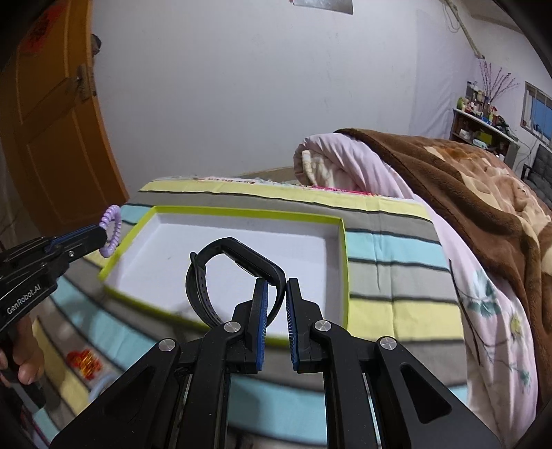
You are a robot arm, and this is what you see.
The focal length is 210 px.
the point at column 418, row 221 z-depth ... 0.283 m
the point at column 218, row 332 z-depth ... 0.072 m
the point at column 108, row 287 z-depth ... 0.185 m
